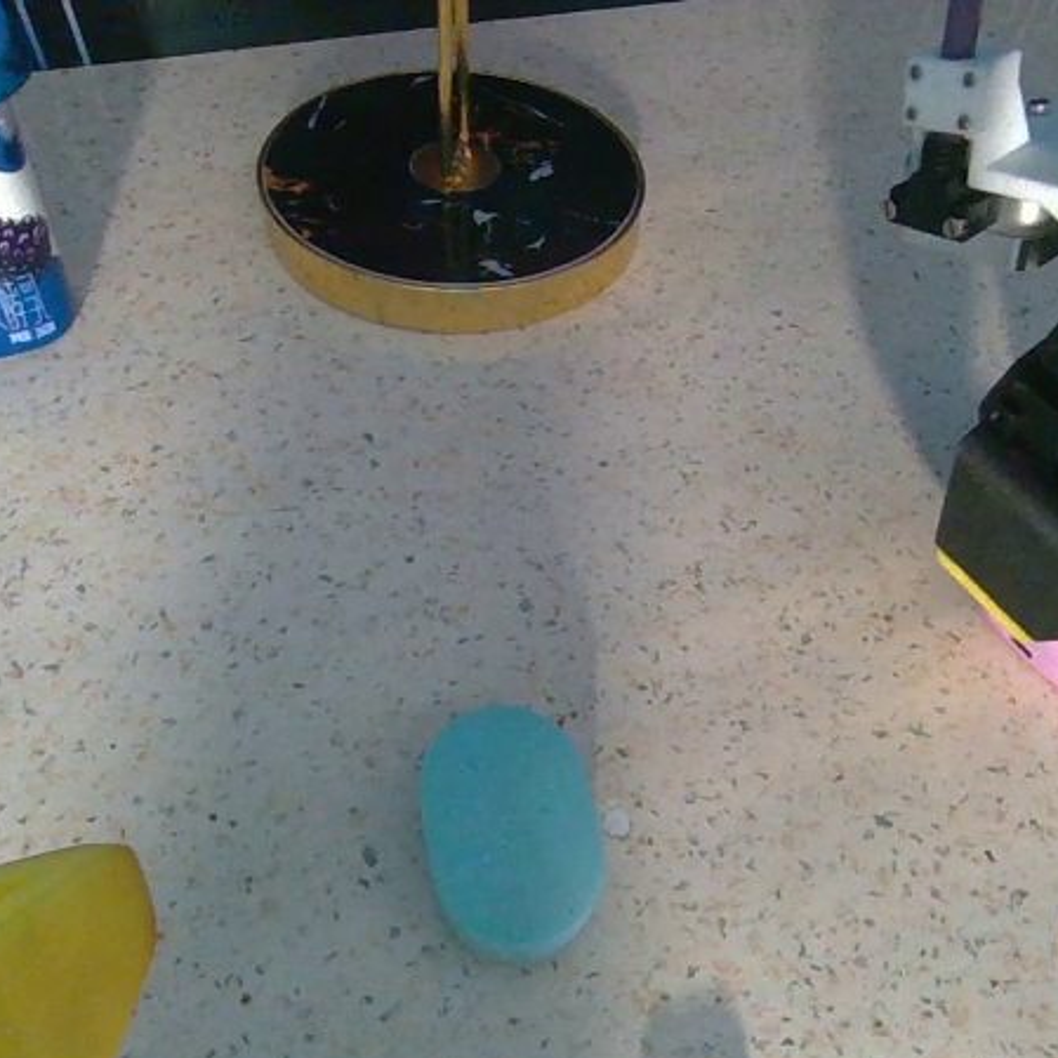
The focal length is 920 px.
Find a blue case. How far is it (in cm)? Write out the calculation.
Location: (514, 830)
Edges: (489, 705), (535, 960)
Size in pixels = √((535 − 489)² + (960 − 705)²) = 259 px
Actual size ≈ 6.0 cm
Distance = focal length × actual size / size in pixels = 920 × 6.0 / 259 = 21.3 cm
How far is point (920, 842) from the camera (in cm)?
24.6
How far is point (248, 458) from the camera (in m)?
0.300
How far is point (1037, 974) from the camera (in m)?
0.229
